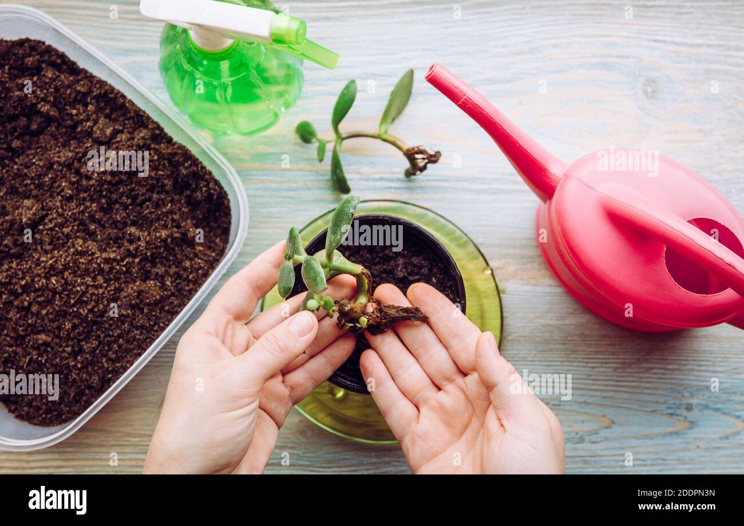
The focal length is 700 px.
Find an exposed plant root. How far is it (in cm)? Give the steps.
Pixel: (375, 317)
Edges: (337, 317), (426, 316)
Apparent size = sqrt((426 - 337)^2 + (317 - 316)^2) = 89 px
True size ≈ 5.3 cm
Distance from the camera = focal length * true size / apparent size = 700 * 5.3 / 89 = 41.7 cm
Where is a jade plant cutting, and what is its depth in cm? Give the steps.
Pixel: (337, 267)
Edges: (291, 228), (386, 329)
Apparent size = sqrt((386 - 291)^2 + (329 - 228)^2) = 139 px
True size ≈ 7.8 cm
Distance from the camera = focal length * true size / apparent size = 700 * 7.8 / 139 = 39.3 cm
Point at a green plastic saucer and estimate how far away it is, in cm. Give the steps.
Pixel: (478, 310)
Edges: (328, 428), (458, 230)
Apparent size = sqrt((458 - 328)^2 + (428 - 230)^2) = 237 px
True size ≈ 16.1 cm
Distance from the camera = focal length * true size / apparent size = 700 * 16.1 / 237 = 47.6 cm
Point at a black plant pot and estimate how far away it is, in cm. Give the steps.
Pixel: (391, 271)
Edges: (329, 380), (423, 228)
Apparent size = sqrt((423 - 329)^2 + (380 - 228)^2) = 179 px
True size ≈ 11.3 cm
Distance from the camera = focal length * true size / apparent size = 700 * 11.3 / 179 = 44.2 cm
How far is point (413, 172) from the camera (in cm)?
49.7
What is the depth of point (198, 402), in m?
0.394
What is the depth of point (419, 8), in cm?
51.4
